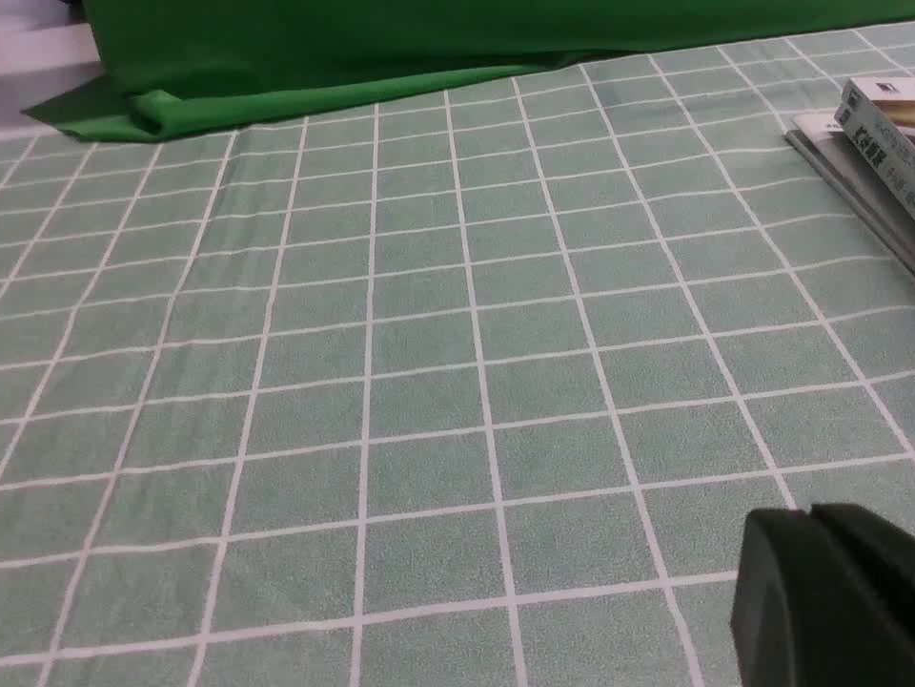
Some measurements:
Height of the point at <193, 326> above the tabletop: 0.000 m
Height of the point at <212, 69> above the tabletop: 0.032 m
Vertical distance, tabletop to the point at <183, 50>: 0.048 m
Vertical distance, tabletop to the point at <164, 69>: 0.037 m
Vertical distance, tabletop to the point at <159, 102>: 0.022 m
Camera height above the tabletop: 0.237 m
